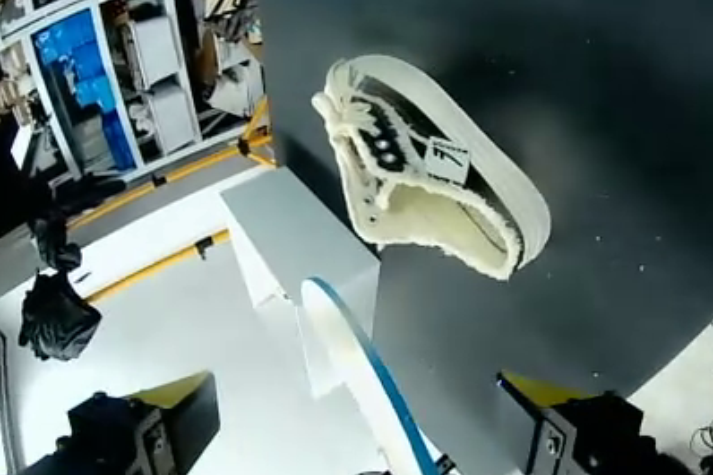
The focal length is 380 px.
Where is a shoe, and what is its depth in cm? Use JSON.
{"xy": [429, 180], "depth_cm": 25.7}
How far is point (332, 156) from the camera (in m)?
0.53
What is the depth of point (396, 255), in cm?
49.8
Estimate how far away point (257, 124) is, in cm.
228.9
